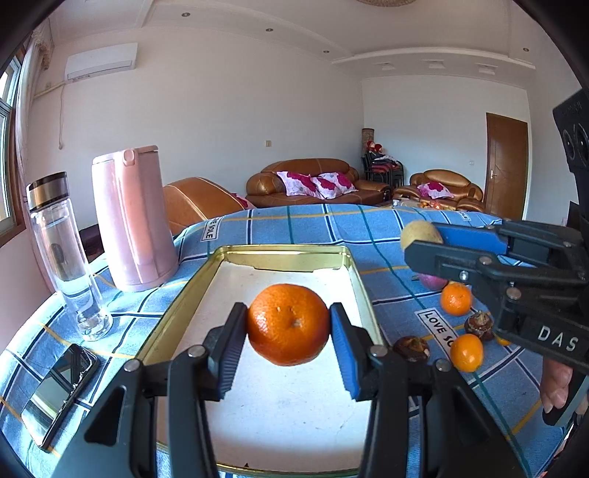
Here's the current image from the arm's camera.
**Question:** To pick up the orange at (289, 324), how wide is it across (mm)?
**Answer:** 41 mm

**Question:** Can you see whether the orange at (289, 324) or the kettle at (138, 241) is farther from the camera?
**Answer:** the kettle

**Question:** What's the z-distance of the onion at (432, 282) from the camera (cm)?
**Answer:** 26.3 cm

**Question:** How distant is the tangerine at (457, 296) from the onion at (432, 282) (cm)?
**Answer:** 4.8 cm

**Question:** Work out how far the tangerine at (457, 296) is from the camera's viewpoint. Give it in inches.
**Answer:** 8.5 in

